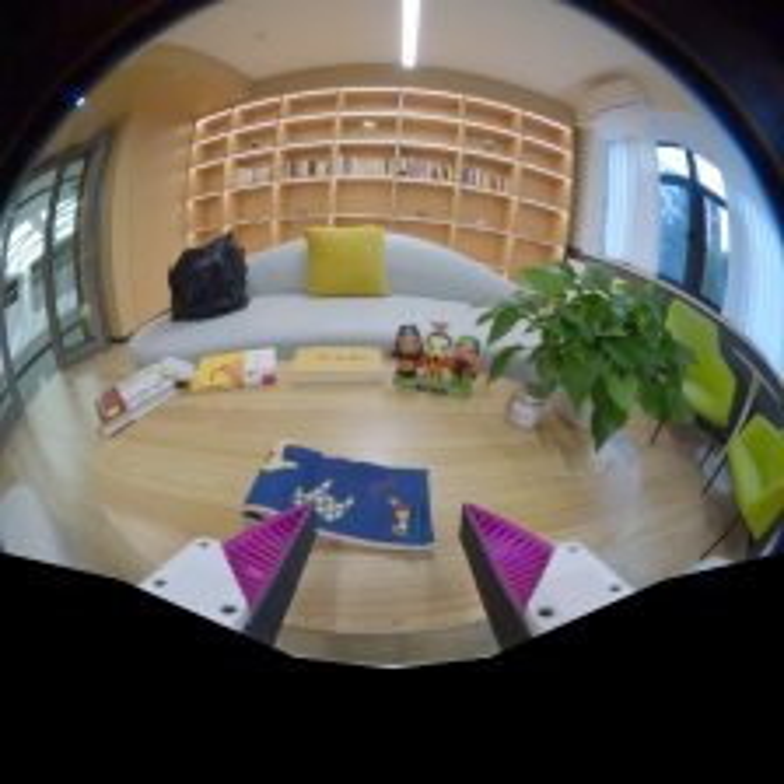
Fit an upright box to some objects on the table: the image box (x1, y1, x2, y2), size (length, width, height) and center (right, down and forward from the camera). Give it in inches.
1. blue folded cloth: [242, 444, 434, 550], [9.2, 4.8, 1.5], [-2.5, 5.4, 15.2] in

